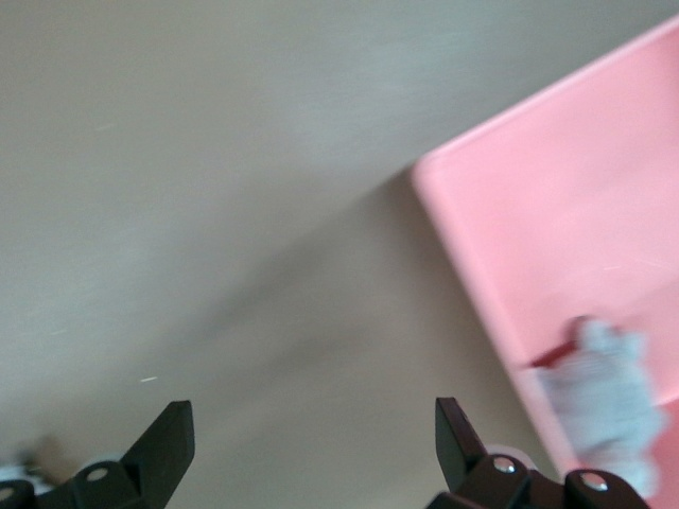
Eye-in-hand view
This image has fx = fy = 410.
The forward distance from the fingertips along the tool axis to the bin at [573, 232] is 17.6 centimetres.
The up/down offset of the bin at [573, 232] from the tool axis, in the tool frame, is 5.9 centimetres up.
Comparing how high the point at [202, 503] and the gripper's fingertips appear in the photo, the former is lower.
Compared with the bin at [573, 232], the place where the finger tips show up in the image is lower.
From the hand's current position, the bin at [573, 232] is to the right.
